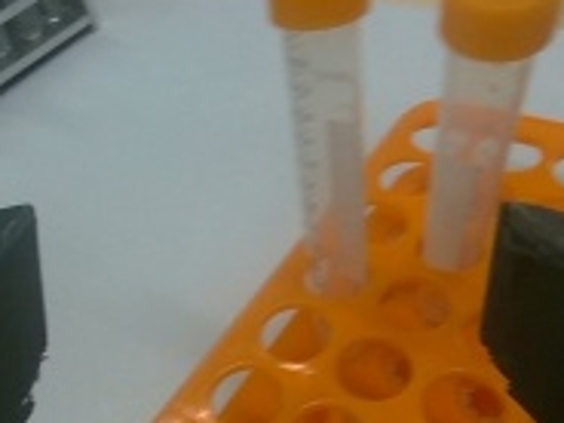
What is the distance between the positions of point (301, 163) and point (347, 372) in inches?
2.08

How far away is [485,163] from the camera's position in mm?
153

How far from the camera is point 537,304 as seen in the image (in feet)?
0.299

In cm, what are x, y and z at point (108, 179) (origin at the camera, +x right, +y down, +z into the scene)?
(-8.2, -1.5, 31.0)

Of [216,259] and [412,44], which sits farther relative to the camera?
[412,44]

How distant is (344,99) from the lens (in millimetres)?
151

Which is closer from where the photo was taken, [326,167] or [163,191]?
[326,167]

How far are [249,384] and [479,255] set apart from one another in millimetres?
70

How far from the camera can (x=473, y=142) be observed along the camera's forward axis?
0.487ft

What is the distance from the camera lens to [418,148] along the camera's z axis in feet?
0.734

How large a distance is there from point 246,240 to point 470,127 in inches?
5.47

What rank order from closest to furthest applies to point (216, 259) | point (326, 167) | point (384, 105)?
point (326, 167) → point (216, 259) → point (384, 105)

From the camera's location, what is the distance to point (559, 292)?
87mm

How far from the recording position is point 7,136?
1.139ft

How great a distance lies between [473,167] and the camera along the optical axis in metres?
0.154

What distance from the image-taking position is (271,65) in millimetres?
364

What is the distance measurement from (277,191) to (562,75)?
0.145 meters

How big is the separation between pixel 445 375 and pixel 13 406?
10.7 centimetres

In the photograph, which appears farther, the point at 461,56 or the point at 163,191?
the point at 163,191

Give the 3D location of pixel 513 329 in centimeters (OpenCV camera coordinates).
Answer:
(3.2, 1.7, 9.6)

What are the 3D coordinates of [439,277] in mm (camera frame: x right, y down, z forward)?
(41, 18, 182)

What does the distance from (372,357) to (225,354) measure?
0.038 meters

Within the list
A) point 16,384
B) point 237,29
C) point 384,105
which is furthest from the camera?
point 237,29
